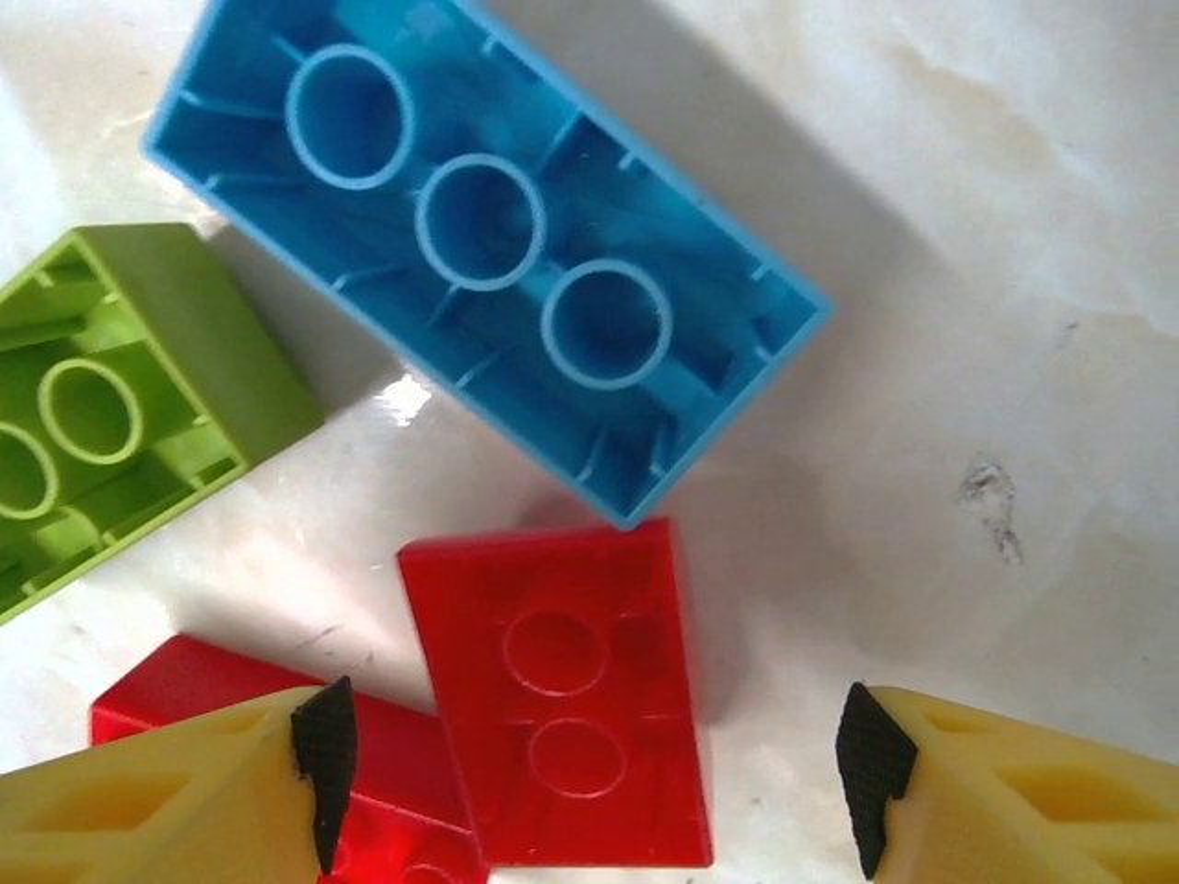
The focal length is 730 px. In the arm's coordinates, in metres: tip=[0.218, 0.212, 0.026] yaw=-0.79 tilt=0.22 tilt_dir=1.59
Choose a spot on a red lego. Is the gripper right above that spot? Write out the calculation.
Red lego: at (562, 691)
Spot straight below the gripper: (594, 723)
Offset right in the image: about -0.003 m
Offset up in the image: about 0.007 m
Image right, in the arm's axes = (cos(yaw), sin(yaw)) = (cos(-0.79), sin(-0.79)) = (0.704, -0.710)
Image up, in the arm's axes = (-sin(yaw), cos(yaw)) = (0.710, 0.704)
Move = offset right * image right + offset up * image up = -0.003 * (0.704, -0.710) + 0.007 * (0.710, 0.704) = (0.003, 0.007) m
Target = tip + move = (0.218, 0.212) + (0.003, 0.007) = (0.221, 0.219) m
Distance to move = sqrt(0.003^2 + 0.007^2) = 0.008 m
Lined up (within 0.02 m)? 0.008 < 0.02, so yes
